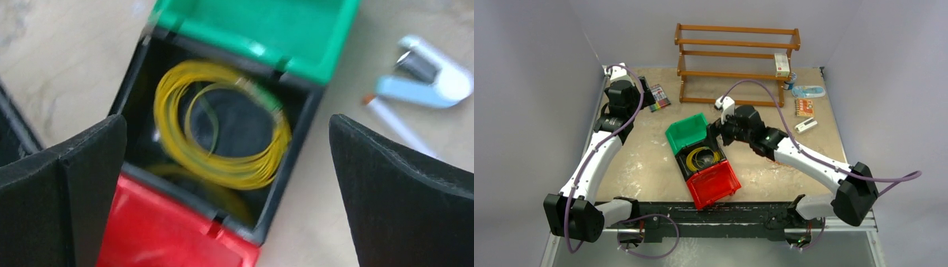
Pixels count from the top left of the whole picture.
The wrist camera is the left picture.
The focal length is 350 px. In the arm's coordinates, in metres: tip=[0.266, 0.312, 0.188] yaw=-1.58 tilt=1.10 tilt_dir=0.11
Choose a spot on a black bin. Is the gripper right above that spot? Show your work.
Black bin: at (135, 84)
Going straight down, the gripper lands at: (272, 137)
Gap right in the image ≈ -0.119 m
Gap up in the image ≈ 0.047 m
Image right, in the arm's axes = (cos(yaw), sin(yaw)) = (cos(-1.58), sin(-1.58)) = (-0.009, -1.000)
Image up, in the arm's axes = (-sin(yaw), cos(yaw)) = (1.000, -0.009)
Move = gap right · image right + gap up · image up = -0.119 · (-0.009, -1.000) + 0.047 · (1.000, -0.009) = (0.048, 0.119) m
Target = tip + move = (0.266, 0.312) + (0.048, 0.119) = (0.314, 0.431) m
Length of the move = √(0.048² + 0.119²) = 0.128 m
Lined up (within 0.02 m)? 0.128 ≥ 0.02, so no
